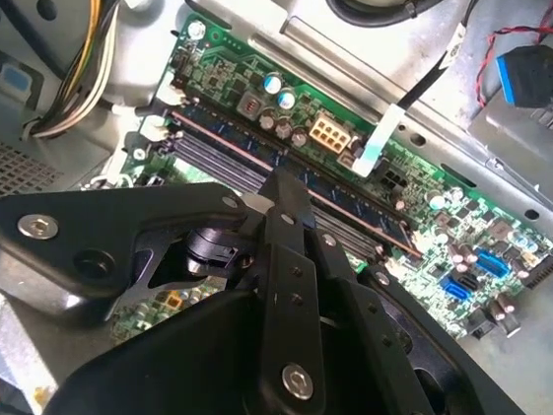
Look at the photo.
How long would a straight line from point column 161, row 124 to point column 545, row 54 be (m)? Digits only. 0.163
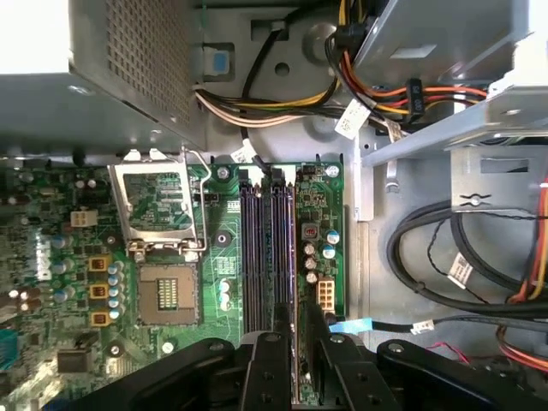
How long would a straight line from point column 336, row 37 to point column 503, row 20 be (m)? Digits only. 0.069
